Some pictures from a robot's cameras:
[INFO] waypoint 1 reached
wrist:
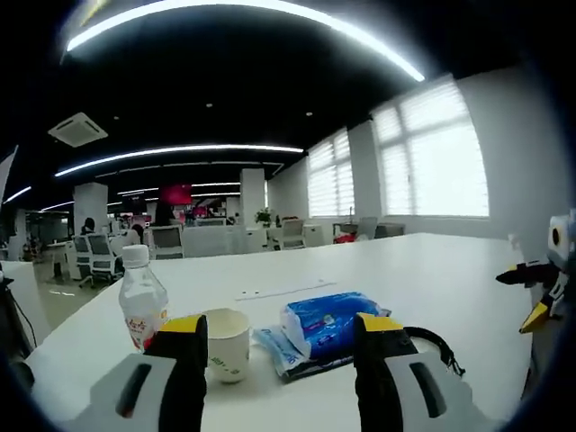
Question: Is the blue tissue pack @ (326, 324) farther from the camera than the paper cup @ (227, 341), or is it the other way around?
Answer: blue tissue pack

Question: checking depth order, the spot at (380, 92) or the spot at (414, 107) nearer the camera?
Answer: spot at (414, 107)

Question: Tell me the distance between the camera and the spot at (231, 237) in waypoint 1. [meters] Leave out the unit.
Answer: 1.46

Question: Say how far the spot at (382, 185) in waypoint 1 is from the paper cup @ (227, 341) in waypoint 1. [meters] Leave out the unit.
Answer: 2.95

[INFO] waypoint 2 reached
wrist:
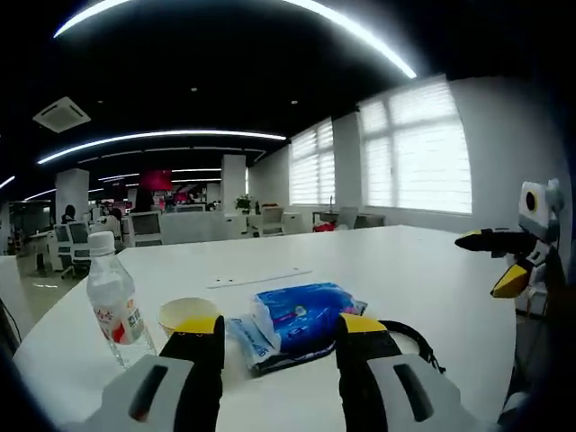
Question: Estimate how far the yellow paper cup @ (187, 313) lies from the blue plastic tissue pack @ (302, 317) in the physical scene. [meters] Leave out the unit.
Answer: 0.15

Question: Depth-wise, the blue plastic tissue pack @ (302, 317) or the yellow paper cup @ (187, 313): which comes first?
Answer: yellow paper cup

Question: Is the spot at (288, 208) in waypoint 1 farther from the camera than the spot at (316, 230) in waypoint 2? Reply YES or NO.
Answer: YES

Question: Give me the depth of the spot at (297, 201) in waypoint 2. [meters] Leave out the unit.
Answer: 4.37

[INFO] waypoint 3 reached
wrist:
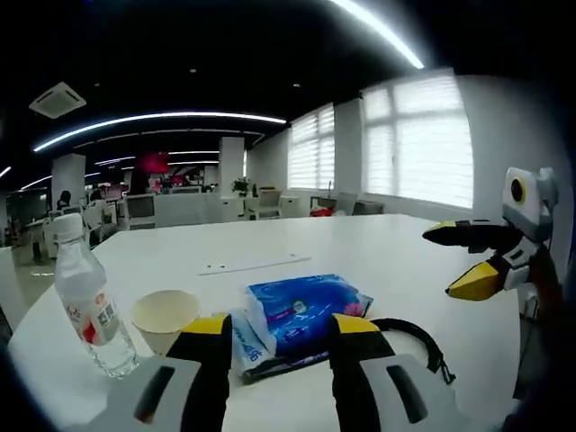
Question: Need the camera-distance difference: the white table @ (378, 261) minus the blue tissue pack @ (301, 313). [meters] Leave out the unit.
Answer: 0.30

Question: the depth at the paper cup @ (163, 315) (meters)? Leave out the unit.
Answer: 0.16

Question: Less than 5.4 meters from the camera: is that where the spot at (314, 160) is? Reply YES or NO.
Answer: YES

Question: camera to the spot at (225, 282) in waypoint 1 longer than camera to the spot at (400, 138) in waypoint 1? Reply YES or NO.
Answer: NO

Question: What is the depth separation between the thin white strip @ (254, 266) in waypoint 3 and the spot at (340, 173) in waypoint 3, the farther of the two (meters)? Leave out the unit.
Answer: 2.54

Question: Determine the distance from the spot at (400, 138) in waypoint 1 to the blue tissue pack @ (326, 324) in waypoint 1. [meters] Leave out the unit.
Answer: 2.85

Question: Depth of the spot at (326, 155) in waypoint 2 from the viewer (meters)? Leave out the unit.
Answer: 3.42

